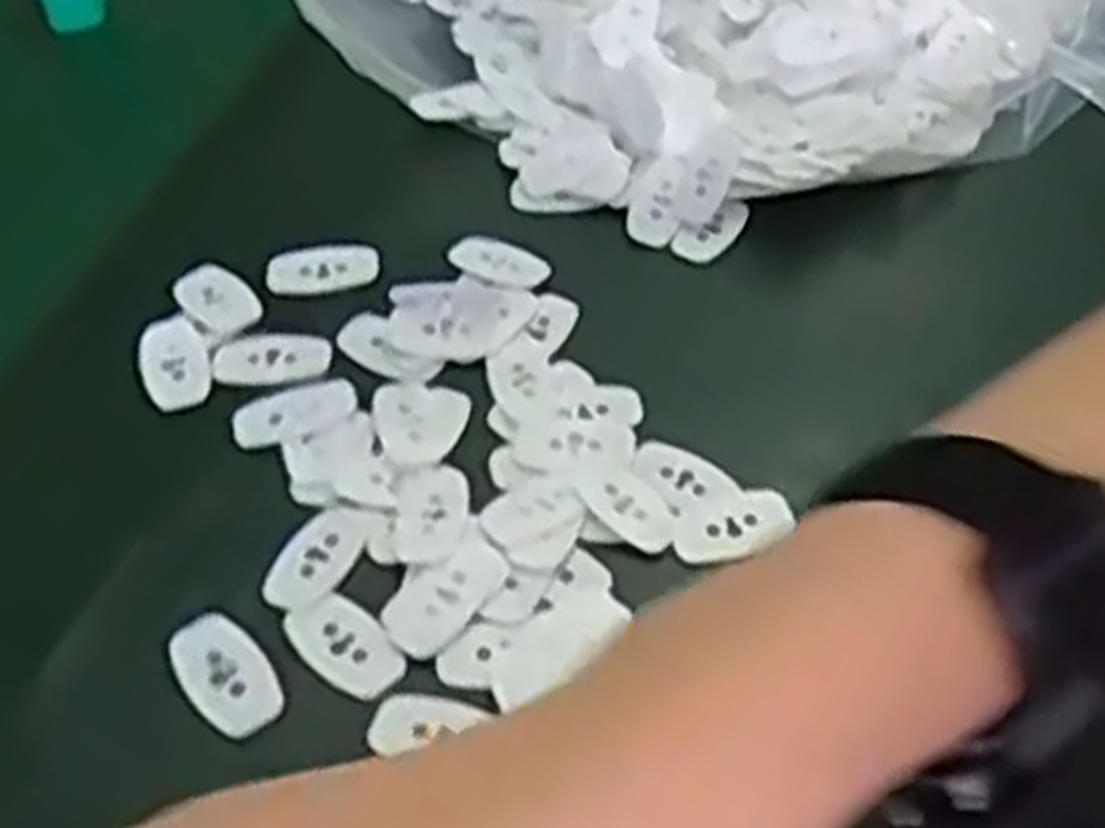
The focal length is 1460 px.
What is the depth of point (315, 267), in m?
0.43
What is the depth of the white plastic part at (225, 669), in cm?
32.3
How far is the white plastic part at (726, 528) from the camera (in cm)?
36.3
